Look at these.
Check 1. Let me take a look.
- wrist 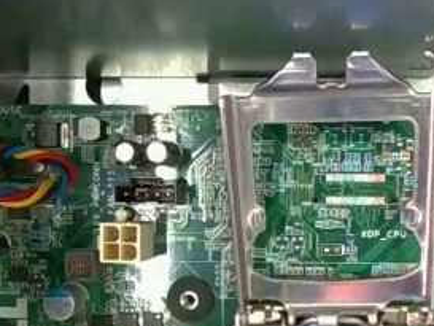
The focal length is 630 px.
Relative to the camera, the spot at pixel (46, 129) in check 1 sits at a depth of 16.9 cm.
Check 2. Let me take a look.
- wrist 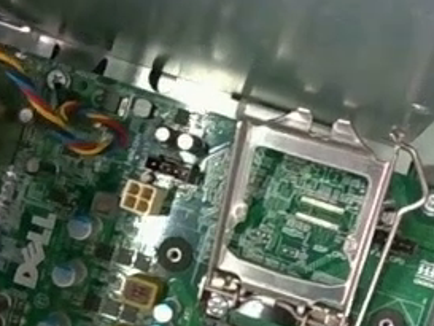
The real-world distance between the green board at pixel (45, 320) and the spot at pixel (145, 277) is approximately 3.9 cm.
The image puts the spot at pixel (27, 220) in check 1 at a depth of 17.0 cm.
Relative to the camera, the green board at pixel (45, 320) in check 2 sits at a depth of 22.1 cm.
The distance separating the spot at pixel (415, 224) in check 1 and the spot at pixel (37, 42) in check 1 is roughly 9.1 cm.
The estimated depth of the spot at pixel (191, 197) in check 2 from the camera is 21.6 cm.
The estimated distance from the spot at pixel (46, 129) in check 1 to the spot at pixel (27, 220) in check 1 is 2.4 cm.
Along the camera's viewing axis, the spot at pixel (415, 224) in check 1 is 14.1 cm out.
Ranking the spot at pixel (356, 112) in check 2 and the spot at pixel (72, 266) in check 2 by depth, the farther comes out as the spot at pixel (72, 266) in check 2.
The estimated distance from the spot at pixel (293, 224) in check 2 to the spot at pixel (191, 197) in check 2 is 3.5 cm.
